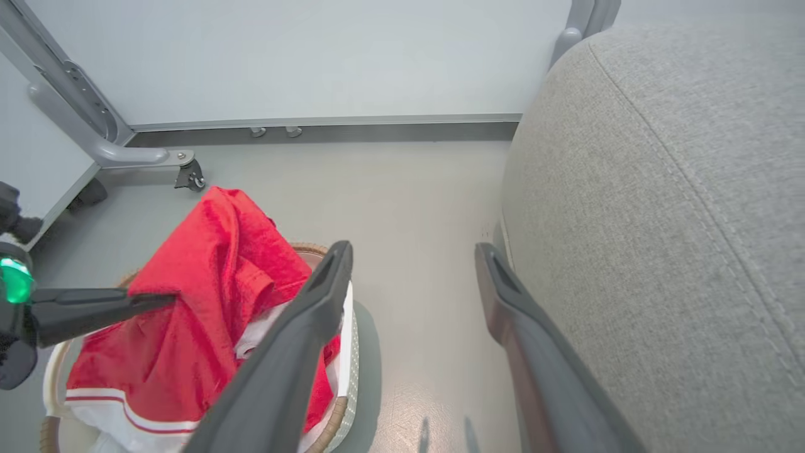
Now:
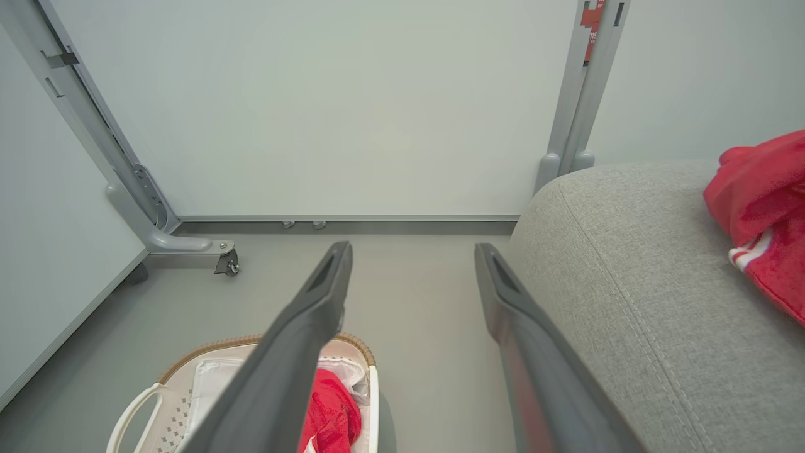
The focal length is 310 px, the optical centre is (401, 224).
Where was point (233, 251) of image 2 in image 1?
[193, 163]
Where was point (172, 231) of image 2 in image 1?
[126, 143]
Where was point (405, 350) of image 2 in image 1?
[391, 264]
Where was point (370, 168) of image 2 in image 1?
[346, 53]
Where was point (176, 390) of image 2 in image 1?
hidden
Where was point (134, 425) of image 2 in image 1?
hidden
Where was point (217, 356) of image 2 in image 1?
hidden
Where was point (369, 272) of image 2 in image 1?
[351, 183]
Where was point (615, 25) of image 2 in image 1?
out of view
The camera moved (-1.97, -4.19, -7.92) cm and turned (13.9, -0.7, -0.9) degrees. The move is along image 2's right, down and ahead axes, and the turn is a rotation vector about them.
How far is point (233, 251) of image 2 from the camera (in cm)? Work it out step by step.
Match in image 1: (193, 163)
Lens distortion: small
With the camera's turn undone = (193, 163) rotated by (-13.9, 0.7, 0.9) degrees = (203, 236)
Disparity in x = 203 - 233 = -30 px
Pixels from centre = 203 - 401 = -198 px
Depth = (focal length * move right - pixels from centre * move ahead) / disparity = (310 * (-1.97) - (-198) * (-7.92)) / (-30) = (-610.7 - 1568.16) / (-30) = -2178.86 / (-30) = 72.6 cm
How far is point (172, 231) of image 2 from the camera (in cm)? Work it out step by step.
Match in image 1: (126, 143)
Lens distortion: too large to triangulate
Estimated depth ~ 82.1 cm
